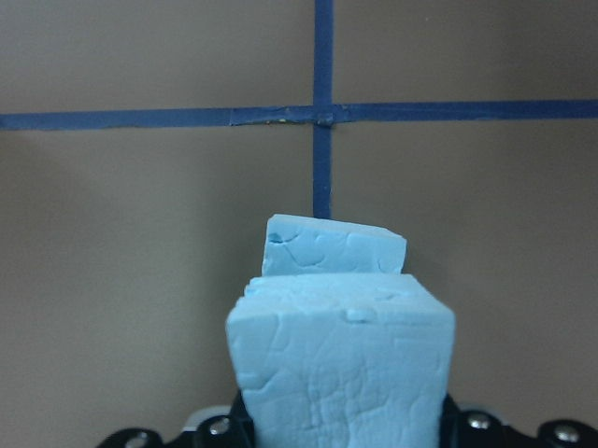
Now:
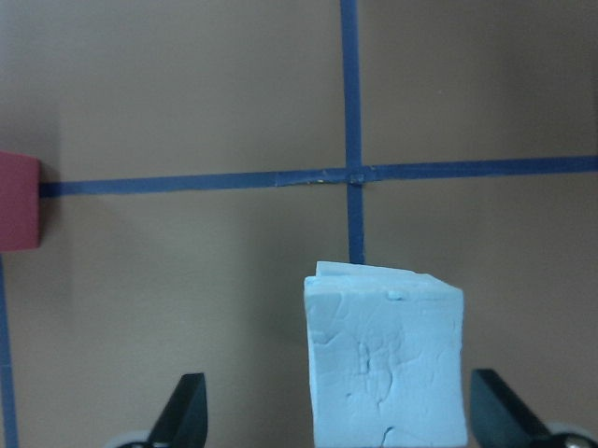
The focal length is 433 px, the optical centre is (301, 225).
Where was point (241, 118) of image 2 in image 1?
[190, 42]
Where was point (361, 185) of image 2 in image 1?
[329, 126]
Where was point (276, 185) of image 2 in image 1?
[230, 124]
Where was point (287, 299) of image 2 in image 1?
[241, 258]
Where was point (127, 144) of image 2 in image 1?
[55, 70]
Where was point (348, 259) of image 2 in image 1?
[311, 213]
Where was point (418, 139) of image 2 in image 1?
[398, 73]
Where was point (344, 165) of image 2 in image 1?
[310, 103]
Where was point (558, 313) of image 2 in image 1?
[550, 281]
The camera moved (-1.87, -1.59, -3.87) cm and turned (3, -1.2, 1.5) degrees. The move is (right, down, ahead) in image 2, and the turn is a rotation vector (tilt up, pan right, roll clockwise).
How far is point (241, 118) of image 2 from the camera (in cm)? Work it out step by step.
Match in image 1: (190, 42)
Lens distortion: small
Corrected for the turn = (190, 42) rotated by (-3, 1.2, -1.5) degrees = (197, 72)
Disparity in y = 72 − 118 = -46 px
Pixels from centre = 72 − 225 = -153 px
Depth = (focal length × move down − pixels from centre × move ahead) / disparity = (433 × (-1.59) − (-153) × (-3.87)) / (-46) = (-688.47 − 592.11) / (-46) = -1280.58 / (-46) = 27.8 cm
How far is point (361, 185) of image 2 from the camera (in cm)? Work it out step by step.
Match in image 1: (329, 126)
Lens distortion: small
Corrected for the turn = (329, 126) rotated by (-3, 1.2, -1.5) degrees = (335, 149)
Disparity in y = 149 − 185 = -36 px
Pixels from centre = 149 − 225 = -76 px
Depth = (focal length × move down − pixels from centre × move ahead) / disparity = (433 × (-1.59) − (-76) × (-3.87)) / (-36) = (-688.47 − 294.12) / (-36) = -982.59 / (-36) = 27.3 cm
